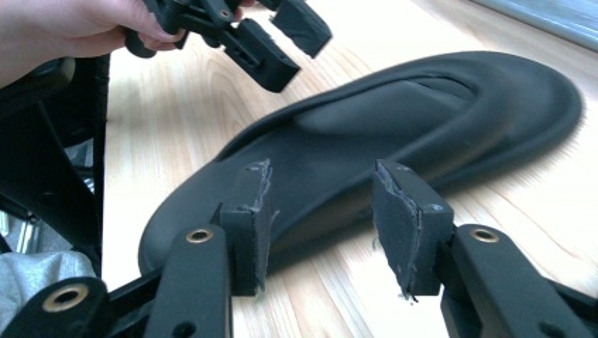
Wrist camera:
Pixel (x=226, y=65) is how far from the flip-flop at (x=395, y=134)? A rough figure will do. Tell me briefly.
About 21 centimetres.
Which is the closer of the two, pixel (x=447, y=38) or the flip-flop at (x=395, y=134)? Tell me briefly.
the flip-flop at (x=395, y=134)
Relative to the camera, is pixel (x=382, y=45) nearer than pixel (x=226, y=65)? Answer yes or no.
yes
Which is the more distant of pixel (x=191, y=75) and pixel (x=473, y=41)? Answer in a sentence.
That's pixel (x=191, y=75).
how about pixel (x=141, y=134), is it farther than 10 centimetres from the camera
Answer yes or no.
yes
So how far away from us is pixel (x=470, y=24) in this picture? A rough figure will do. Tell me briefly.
Around 27 centimetres.
